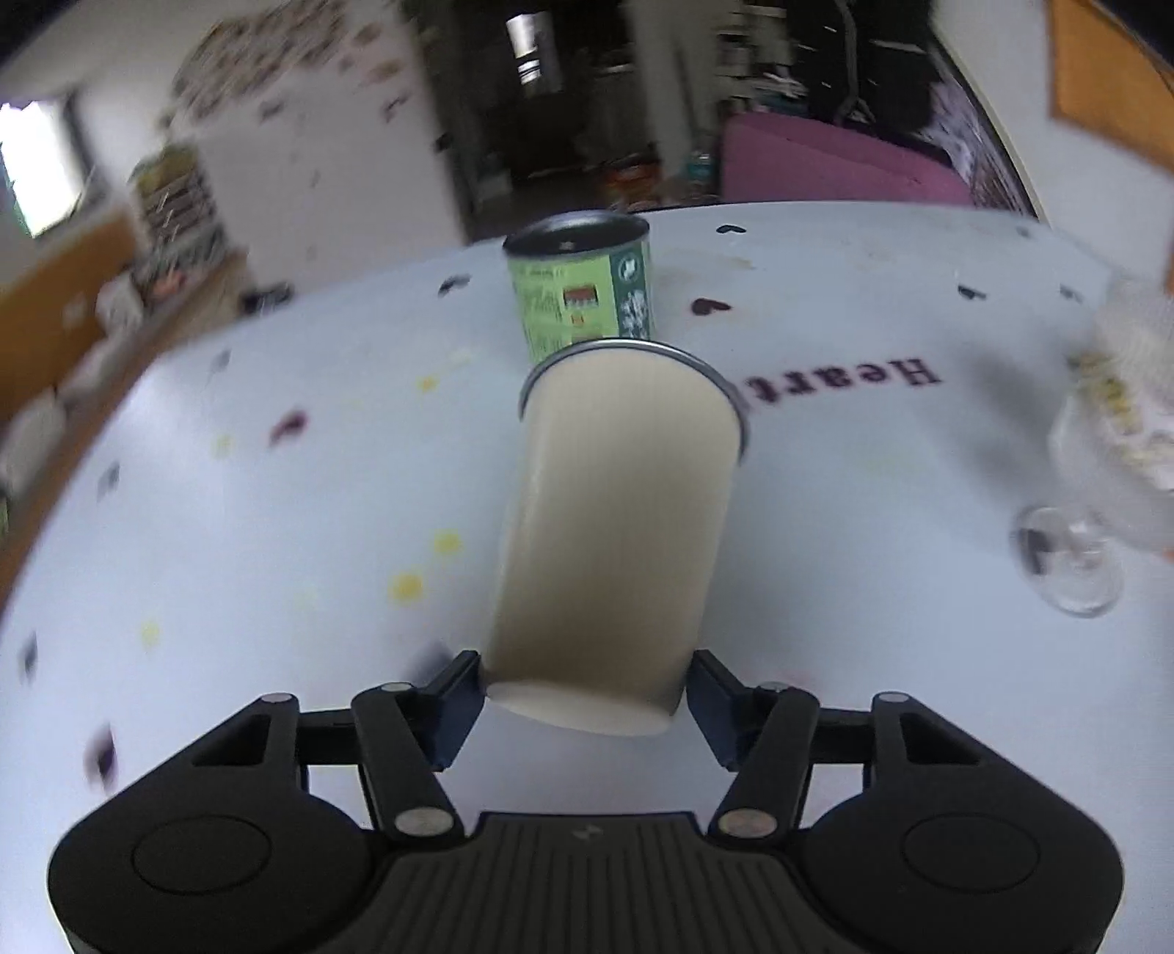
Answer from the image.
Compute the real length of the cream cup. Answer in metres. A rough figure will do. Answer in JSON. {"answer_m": 0.10}
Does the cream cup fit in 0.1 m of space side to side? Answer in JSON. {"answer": true}
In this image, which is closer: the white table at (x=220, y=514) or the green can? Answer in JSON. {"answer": "green can"}
